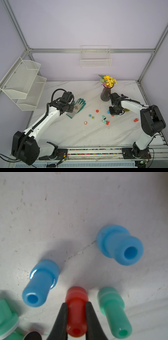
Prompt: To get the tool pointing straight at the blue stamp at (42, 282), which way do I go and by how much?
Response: left by 2.7 cm / up by 3.6 cm

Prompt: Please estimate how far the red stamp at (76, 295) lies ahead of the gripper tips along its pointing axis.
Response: 0.7 cm

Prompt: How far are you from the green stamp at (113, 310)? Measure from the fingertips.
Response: 3.5 cm

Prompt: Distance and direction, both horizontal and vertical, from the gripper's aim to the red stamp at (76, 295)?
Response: left by 0.0 cm / up by 0.8 cm

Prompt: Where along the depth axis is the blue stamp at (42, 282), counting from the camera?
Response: 7.4 cm

